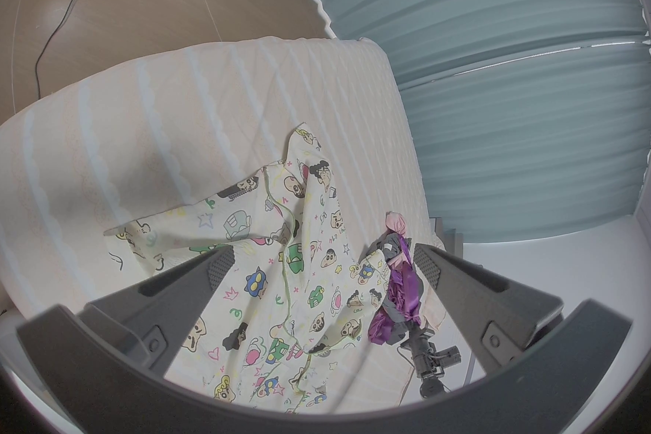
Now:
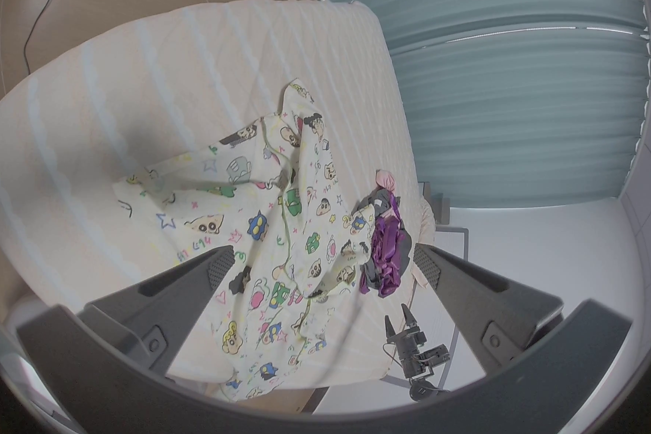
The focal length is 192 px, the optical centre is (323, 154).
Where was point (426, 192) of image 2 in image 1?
[437, 228]
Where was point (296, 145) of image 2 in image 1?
[301, 196]
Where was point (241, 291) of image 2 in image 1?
[235, 347]
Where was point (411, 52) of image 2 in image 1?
[420, 86]
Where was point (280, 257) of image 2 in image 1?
[279, 317]
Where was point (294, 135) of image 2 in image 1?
[298, 185]
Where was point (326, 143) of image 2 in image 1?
[333, 191]
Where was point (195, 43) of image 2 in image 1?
[196, 87]
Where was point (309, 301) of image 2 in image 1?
[310, 355]
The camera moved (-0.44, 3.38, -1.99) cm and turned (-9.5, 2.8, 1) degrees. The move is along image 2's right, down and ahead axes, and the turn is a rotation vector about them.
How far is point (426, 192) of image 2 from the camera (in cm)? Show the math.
In image 1: (437, 228)
Lens distortion: too large to triangulate
Depth ≈ 183.9 cm
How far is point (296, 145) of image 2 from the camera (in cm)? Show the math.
In image 1: (301, 196)
Lens distortion: small
Without the rotation = (301, 196) rotated by (9.5, -2.8, -1) degrees = (292, 164)
Disparity in y = 164 − 145 = 19 px
Pixels from centre = 164 − 154 = 10 px
Depth = (focal length × move down − pixels from centre × move ahead) ÷ disparity = (192 × 3.38 − 10 × (-1.99)) ÷ 19 = (648.96 − (-19.9)) ÷ 19 = 668.86 ÷ 19 = 35.2 cm
